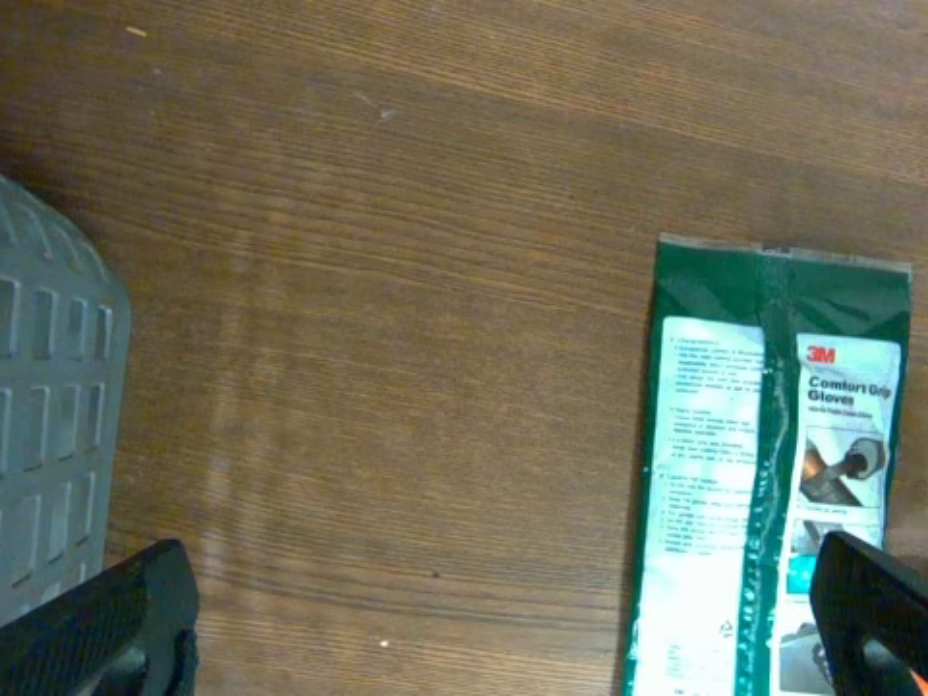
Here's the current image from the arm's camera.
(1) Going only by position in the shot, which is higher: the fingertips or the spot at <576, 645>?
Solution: the fingertips
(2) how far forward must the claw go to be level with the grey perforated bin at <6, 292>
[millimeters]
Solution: 116 millimeters
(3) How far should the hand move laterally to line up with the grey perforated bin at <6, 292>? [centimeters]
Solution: 16.1 centimeters to the left
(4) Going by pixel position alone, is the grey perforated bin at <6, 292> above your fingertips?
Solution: yes
